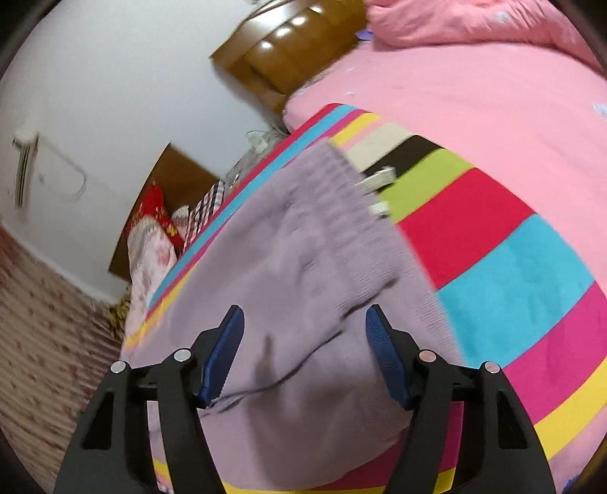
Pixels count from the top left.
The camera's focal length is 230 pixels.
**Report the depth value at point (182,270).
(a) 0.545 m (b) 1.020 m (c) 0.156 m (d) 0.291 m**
(a)

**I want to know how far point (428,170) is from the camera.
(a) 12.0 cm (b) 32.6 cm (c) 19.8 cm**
(c)

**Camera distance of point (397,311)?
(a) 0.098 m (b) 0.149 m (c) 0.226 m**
(b)

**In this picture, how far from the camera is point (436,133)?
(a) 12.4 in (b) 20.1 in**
(a)

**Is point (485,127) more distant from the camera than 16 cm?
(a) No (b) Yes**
(b)

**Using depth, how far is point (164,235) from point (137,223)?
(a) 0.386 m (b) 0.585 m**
(a)

